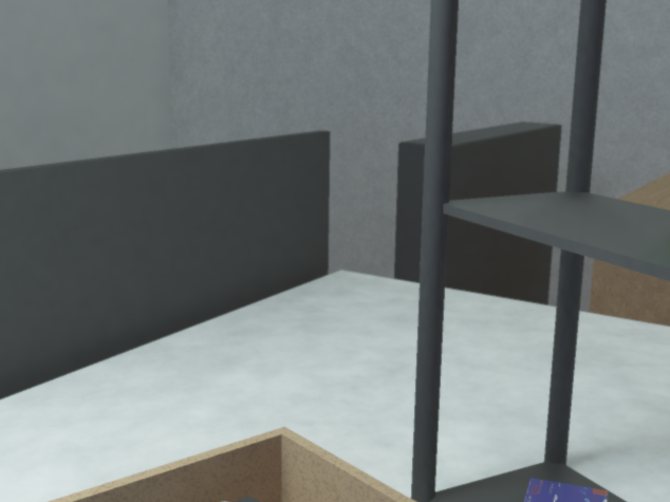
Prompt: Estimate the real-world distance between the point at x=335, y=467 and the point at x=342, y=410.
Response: 11.4 inches

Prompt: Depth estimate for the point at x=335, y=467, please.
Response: 27.3 inches

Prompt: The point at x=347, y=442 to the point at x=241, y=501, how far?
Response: 12.5 inches

